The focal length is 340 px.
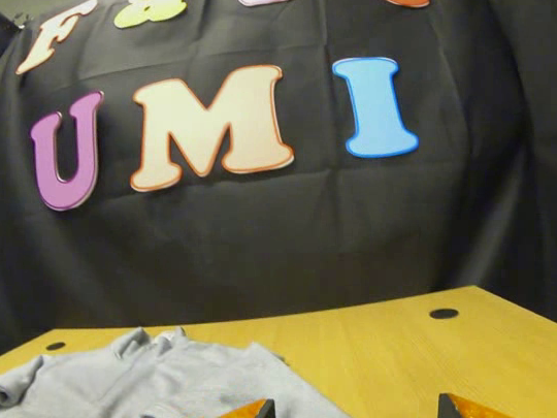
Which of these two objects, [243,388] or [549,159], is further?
[549,159]

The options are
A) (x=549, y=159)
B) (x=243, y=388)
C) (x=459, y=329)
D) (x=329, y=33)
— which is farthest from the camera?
(x=329, y=33)

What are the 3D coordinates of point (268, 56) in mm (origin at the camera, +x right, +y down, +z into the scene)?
(-47, -431, 750)

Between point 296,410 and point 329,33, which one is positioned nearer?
point 296,410

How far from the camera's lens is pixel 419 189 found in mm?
684

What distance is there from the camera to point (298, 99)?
731 millimetres

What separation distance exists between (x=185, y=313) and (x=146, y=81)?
0.663m

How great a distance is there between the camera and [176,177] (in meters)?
0.734

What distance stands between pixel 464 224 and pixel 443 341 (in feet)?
1.237

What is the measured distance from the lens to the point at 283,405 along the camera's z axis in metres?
0.317

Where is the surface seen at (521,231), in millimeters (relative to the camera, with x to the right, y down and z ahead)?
(584, 45, 651)

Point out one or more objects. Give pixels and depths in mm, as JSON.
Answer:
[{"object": "table", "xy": [519, 367], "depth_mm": 278}]

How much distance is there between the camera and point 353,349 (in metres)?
0.456

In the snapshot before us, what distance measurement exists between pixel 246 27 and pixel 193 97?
0.867ft

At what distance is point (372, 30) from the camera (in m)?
0.735

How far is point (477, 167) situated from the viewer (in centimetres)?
67.8

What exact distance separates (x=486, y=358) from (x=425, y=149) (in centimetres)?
53.1

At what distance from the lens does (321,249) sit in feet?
2.315
